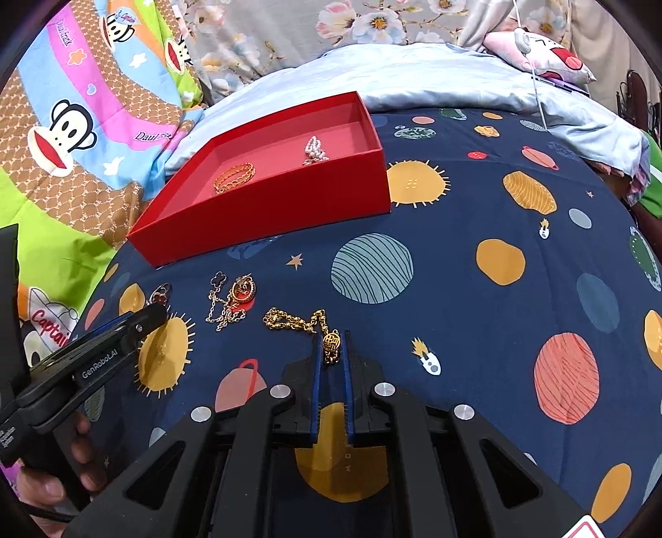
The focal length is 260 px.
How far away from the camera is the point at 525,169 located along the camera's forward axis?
177 mm

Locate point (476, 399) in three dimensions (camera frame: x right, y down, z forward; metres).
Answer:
(0.064, 0.053, 0.091)

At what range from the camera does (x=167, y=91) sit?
50.8 cm

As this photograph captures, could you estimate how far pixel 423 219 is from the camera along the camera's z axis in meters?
0.165

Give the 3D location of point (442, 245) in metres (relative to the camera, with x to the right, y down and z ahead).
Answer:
(0.068, -0.021, 0.148)

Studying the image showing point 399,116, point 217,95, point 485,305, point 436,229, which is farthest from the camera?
point 217,95

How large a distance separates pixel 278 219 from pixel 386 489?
0.575 ft

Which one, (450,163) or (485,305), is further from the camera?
(450,163)

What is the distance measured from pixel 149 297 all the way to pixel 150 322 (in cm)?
6.5

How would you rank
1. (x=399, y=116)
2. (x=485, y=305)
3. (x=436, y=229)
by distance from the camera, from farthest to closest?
(x=399, y=116) > (x=436, y=229) > (x=485, y=305)

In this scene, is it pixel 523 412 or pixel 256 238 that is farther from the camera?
pixel 256 238

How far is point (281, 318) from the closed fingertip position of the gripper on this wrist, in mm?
38

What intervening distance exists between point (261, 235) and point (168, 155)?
16.92 inches

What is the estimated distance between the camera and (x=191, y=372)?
0.138m

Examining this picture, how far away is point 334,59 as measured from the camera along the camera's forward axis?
74.4 centimetres

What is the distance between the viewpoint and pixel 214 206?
0.166 meters

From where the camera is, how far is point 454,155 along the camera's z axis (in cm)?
21.1

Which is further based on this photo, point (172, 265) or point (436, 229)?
point (172, 265)

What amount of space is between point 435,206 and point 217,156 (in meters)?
0.347

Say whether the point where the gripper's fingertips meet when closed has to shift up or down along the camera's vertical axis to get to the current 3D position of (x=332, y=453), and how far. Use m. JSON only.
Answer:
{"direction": "down", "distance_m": 0.041}

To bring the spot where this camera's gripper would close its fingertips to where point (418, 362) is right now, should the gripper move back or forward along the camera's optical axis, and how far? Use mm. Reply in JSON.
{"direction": "back", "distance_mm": 19}

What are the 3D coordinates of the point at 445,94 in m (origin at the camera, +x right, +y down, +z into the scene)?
(0.174, -0.282, 0.290)

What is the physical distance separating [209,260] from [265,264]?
0.062 m

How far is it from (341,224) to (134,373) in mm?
201

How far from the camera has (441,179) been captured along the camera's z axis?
0.189 meters

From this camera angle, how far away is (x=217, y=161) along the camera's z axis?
351 mm

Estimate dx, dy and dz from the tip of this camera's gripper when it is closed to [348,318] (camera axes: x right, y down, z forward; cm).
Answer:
(0.7, -1.5, 0.7)
